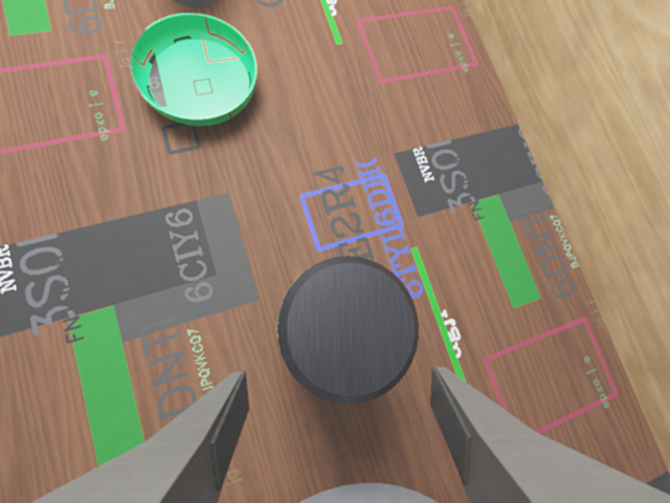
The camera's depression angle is 75°.
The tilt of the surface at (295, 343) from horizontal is 0°.
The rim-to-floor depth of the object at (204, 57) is 19 mm.
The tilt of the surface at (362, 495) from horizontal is 87°.
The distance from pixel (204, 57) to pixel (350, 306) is 265 mm.
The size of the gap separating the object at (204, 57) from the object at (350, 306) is 146 mm.
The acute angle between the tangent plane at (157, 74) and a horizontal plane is 0°.
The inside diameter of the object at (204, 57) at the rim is 93 mm.
